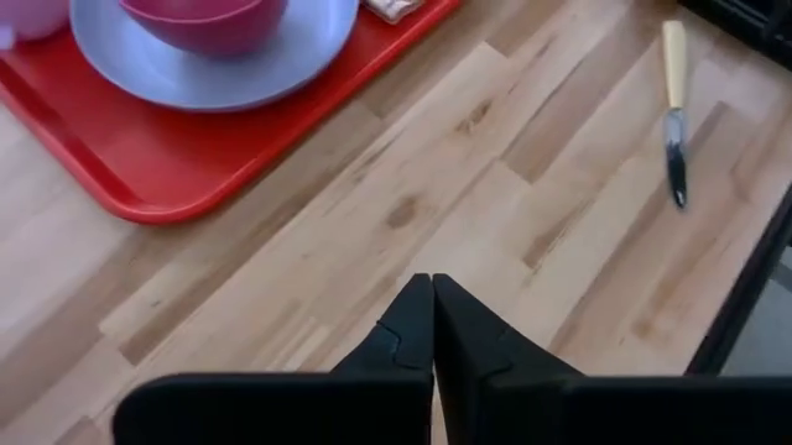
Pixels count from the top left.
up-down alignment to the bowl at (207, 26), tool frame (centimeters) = 9.4 up
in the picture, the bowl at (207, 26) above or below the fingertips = above
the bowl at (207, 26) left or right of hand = left
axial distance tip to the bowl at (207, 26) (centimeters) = 22.7
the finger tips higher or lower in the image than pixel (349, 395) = higher
